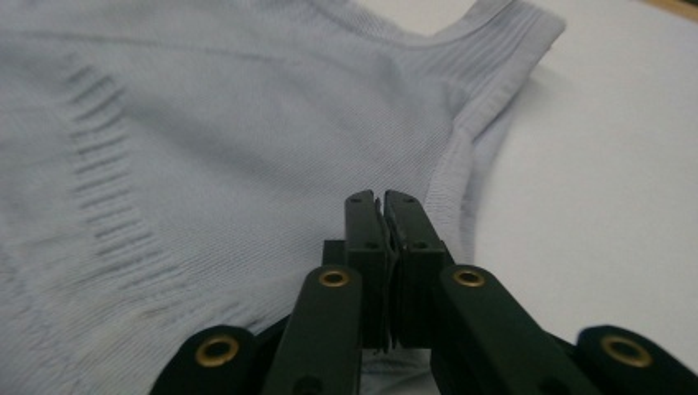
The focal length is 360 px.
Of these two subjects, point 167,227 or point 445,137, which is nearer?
point 167,227

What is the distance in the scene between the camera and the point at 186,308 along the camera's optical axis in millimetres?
116

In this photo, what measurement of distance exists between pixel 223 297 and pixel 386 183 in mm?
82

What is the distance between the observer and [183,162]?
0.17 meters

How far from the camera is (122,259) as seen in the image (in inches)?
5.18

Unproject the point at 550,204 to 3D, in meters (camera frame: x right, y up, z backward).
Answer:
(0.092, -0.004, -0.162)

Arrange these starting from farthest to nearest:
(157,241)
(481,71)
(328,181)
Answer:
(481,71)
(328,181)
(157,241)

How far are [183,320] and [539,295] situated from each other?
0.13 m

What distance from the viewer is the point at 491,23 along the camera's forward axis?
20.6cm

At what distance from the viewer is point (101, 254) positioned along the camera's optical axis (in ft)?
0.43

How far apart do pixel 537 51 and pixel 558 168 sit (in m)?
0.07

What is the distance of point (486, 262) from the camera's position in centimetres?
14.0

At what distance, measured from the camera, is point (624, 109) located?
0.21m

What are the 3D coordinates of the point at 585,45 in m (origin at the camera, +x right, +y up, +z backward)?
(0.163, 0.104, -0.244)

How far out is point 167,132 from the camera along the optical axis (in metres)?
0.17

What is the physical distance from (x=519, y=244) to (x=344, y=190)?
77 mm

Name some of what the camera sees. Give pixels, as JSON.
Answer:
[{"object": "cloth", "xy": [204, 124]}]

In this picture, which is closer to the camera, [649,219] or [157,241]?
[157,241]
